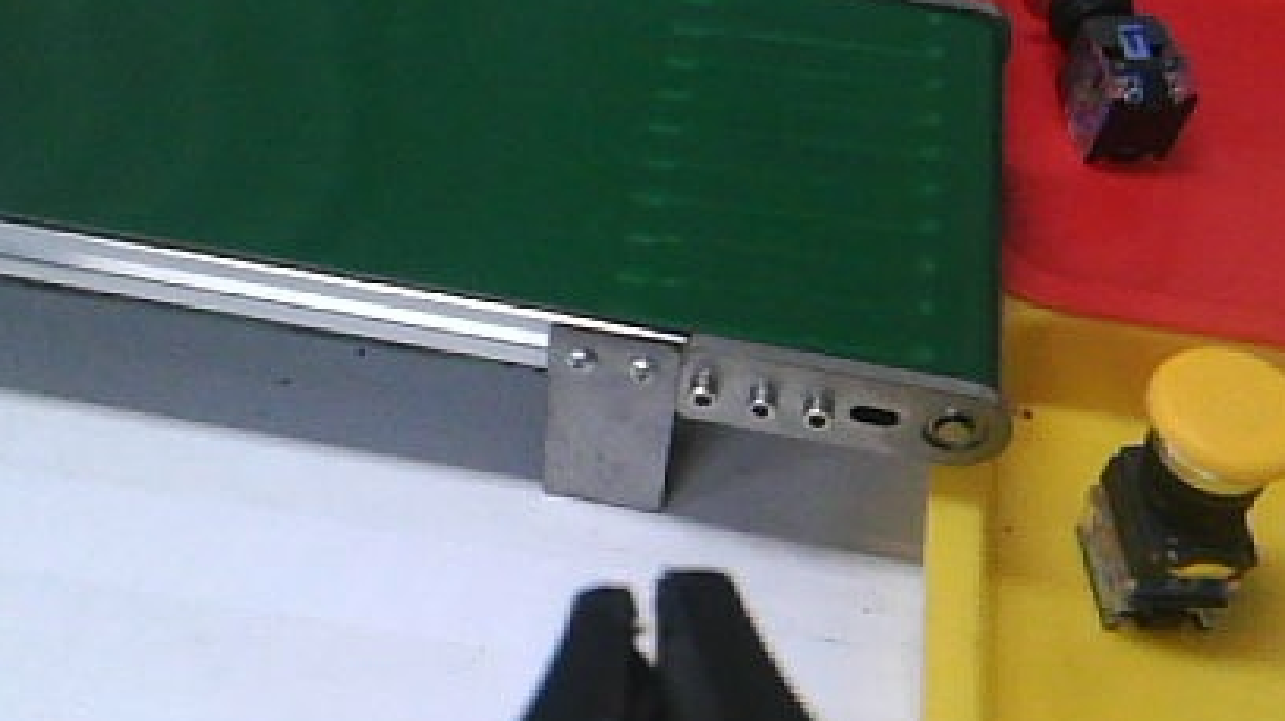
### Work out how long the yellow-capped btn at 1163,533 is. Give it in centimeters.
7.6 cm.

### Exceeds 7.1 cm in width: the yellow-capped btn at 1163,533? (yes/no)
No.

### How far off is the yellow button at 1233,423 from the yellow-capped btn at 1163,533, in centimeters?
3.8 cm.

